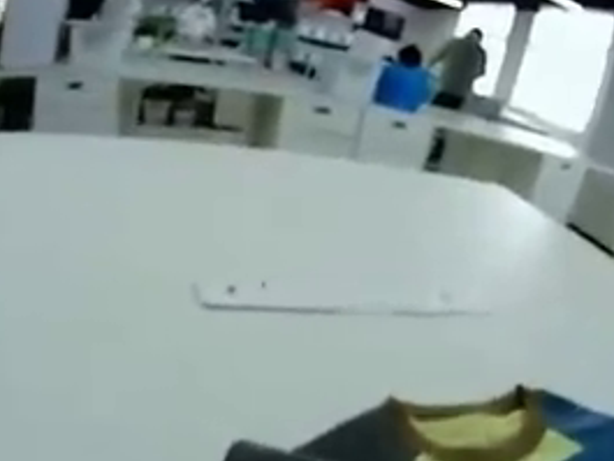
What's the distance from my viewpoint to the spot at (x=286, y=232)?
Roughly 0.598m.
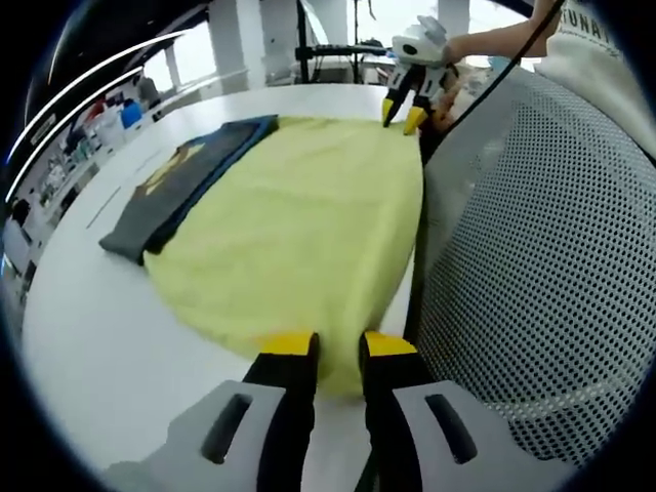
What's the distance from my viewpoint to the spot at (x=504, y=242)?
Roughly 0.098m.
